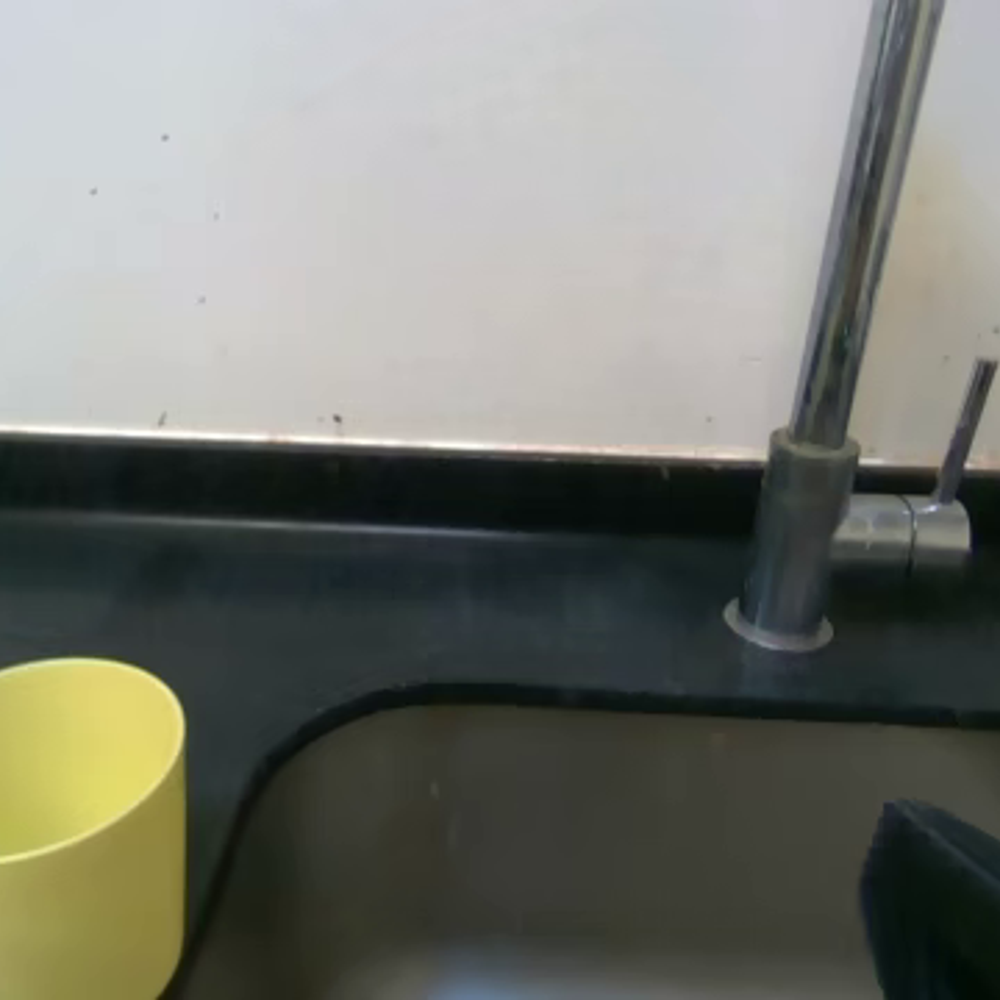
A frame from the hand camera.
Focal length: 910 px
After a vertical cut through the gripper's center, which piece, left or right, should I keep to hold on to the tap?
right

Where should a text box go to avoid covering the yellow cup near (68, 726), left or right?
right

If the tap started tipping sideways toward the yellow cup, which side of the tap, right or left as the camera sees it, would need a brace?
left

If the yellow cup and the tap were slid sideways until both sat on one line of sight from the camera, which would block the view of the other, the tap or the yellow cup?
the yellow cup

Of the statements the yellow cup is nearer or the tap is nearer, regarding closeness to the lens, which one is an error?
the tap is nearer

